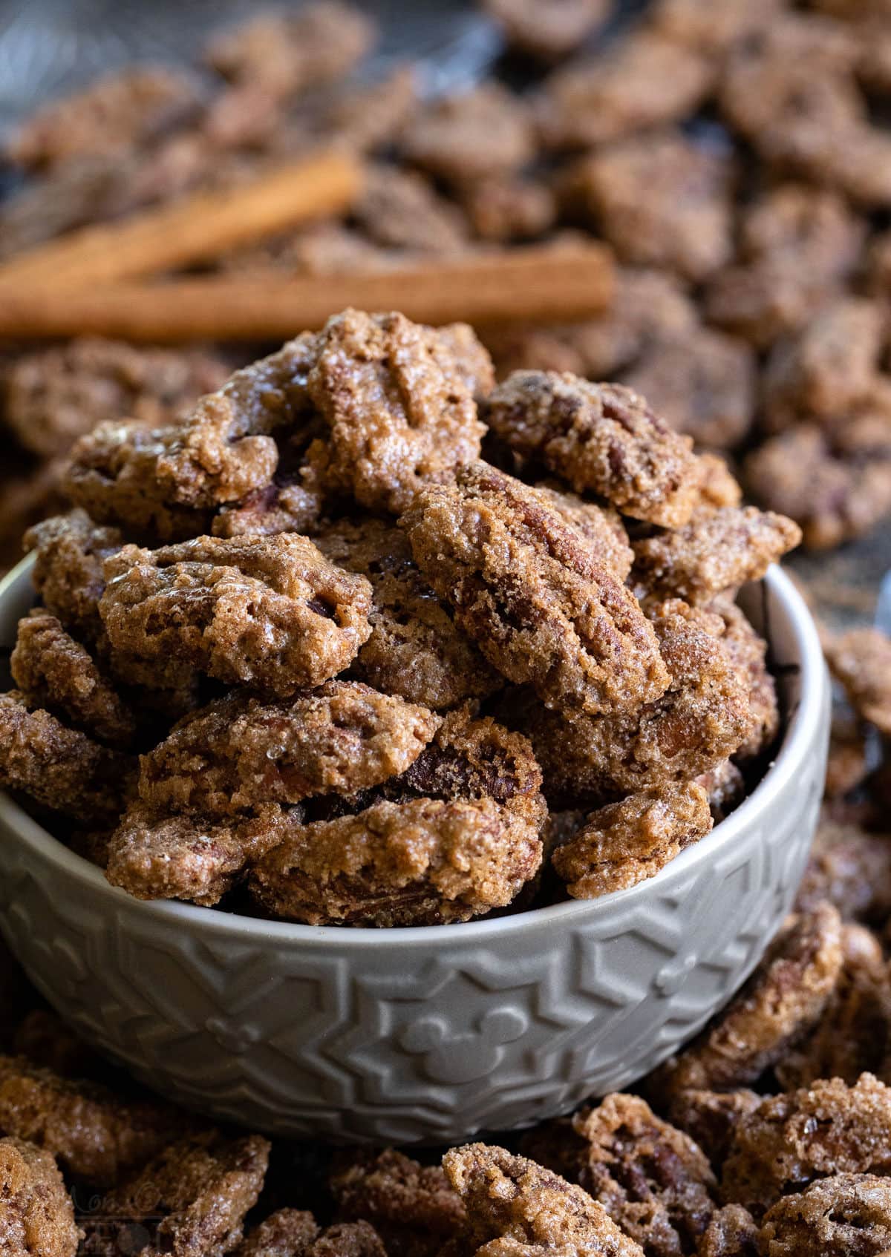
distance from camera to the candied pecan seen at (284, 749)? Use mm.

244 millimeters

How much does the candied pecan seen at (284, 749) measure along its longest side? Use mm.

35 millimeters

